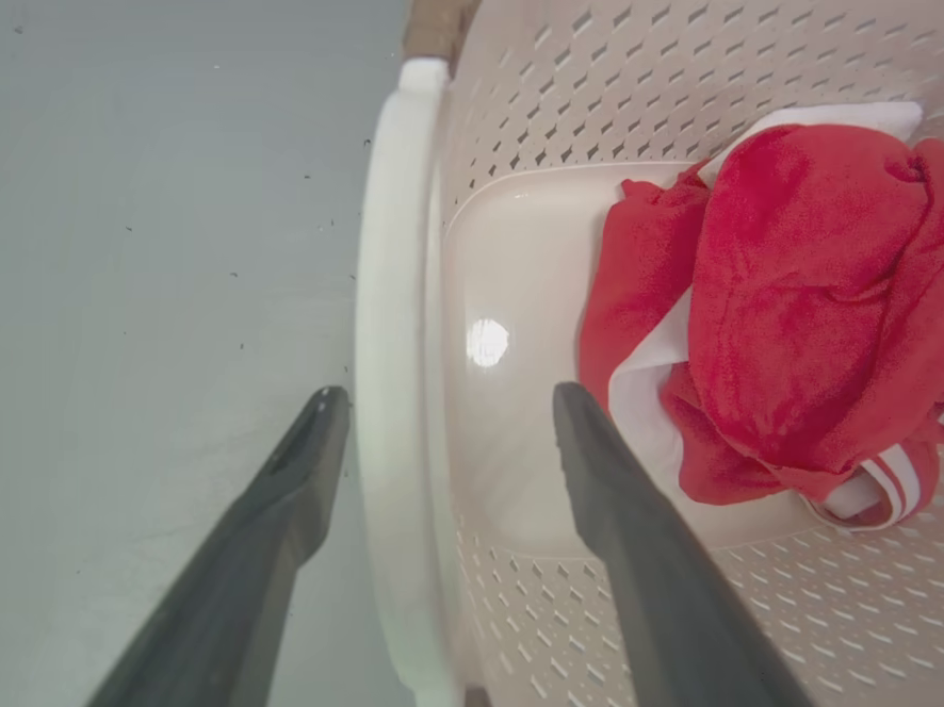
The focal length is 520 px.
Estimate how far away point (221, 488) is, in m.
0.250
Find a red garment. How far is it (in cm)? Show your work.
Location: (857, 246)
Opposite edges: (795, 489), (848, 127)
Size in the image = sqrt((848 - 795)^2 + (489 - 127)^2) = 366 px
Actual size: about 13.6 cm
Depth = focal length * actual size / size in the image = 520 * 13.6 / 366 = 19.3 cm
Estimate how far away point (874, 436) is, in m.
0.180
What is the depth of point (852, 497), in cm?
23.4
